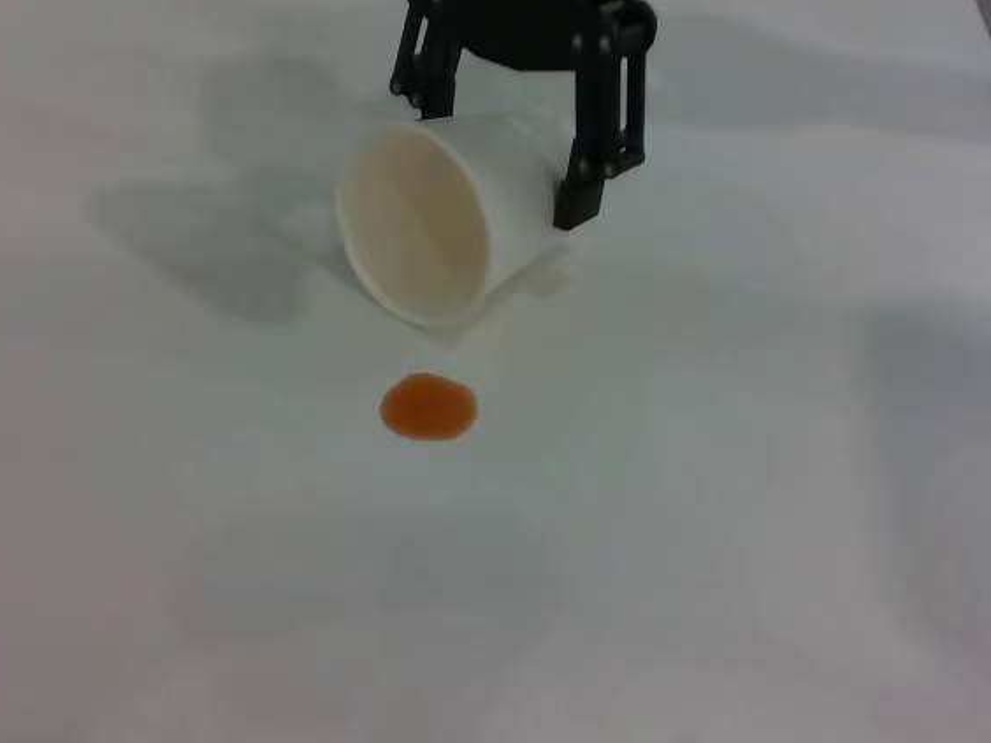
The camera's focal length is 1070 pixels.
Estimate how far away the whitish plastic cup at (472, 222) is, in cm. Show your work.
True size ≈ 7.8 cm
Endpoints: (338, 222), (552, 222)
Size in the image = 552 − 338 = 214 px
Distance = focal length × true size / size in the image = 1070 × 7.8 / 214 = 39.0 cm
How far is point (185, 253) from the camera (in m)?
0.403
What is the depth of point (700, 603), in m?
0.301
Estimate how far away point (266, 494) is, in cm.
31.8
